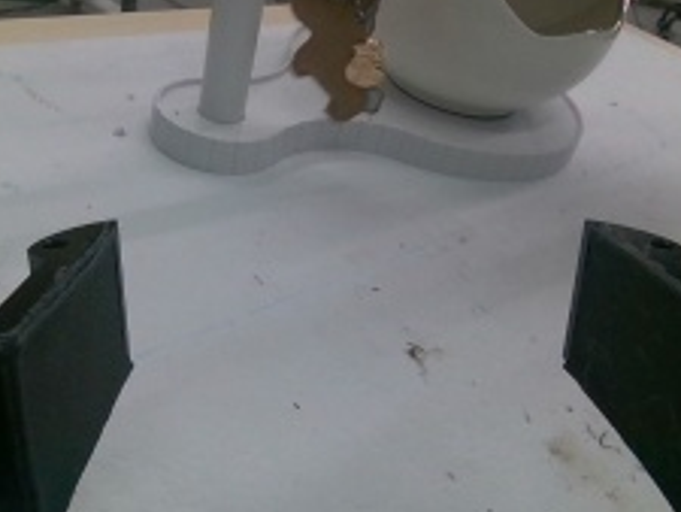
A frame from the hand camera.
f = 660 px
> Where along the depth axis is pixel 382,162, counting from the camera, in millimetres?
312
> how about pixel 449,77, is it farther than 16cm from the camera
Yes.
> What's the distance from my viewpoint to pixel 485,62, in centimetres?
30.0
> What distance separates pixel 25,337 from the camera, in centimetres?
7.1
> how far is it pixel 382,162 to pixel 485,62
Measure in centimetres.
6.3
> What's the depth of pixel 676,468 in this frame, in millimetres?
87
